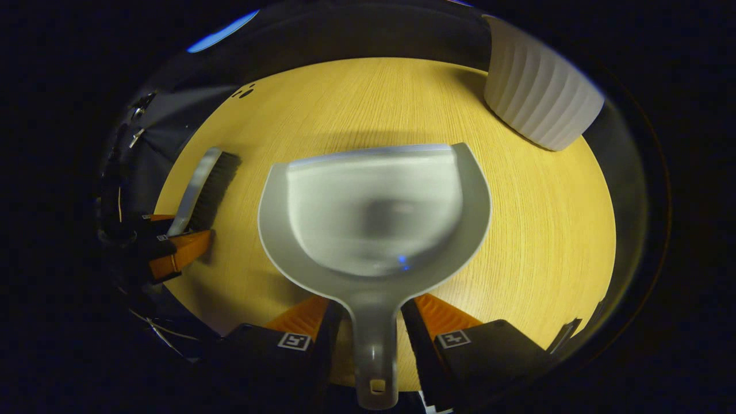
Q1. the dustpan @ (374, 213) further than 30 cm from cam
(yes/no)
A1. no

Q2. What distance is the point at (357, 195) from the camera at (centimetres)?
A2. 17.5 cm

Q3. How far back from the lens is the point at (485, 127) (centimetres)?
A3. 20.2 cm

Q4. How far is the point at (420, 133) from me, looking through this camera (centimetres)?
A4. 20.7 cm

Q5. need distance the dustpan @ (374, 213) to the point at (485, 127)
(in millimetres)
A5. 219 mm

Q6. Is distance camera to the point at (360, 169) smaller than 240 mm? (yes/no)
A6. yes

